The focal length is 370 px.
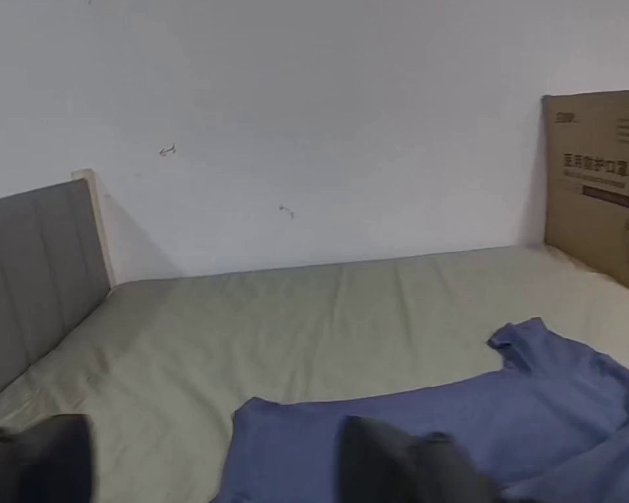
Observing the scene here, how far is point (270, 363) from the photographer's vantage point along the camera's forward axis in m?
0.612

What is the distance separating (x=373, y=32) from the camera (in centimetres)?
97.9

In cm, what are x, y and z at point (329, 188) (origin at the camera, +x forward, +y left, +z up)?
(109.7, -4.8, 18.5)

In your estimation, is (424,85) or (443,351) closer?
(443,351)

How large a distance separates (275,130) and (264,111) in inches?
2.51

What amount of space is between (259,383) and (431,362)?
283 millimetres

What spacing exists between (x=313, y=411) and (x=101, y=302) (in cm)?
78.2

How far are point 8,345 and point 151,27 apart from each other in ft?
3.125

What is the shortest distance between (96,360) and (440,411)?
61.5 centimetres

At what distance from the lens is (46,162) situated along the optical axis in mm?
960

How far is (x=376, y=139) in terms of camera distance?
1071 mm

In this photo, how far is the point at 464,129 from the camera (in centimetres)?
108.8

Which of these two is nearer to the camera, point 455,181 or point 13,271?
point 13,271

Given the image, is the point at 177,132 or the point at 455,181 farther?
the point at 455,181

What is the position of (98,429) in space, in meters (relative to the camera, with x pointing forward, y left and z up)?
(0.428, 0.296, -0.262)

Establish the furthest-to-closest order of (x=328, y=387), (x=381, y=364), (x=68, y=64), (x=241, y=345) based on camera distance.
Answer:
(x=68, y=64)
(x=241, y=345)
(x=381, y=364)
(x=328, y=387)

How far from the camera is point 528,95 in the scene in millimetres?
1071

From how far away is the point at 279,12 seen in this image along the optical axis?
93.5cm

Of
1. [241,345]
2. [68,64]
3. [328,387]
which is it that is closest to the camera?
[328,387]

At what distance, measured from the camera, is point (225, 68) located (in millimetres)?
967

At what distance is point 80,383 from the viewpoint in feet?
1.753

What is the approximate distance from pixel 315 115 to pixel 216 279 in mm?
557

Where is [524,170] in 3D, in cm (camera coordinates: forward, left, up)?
(114.4, -72.7, 26.4)
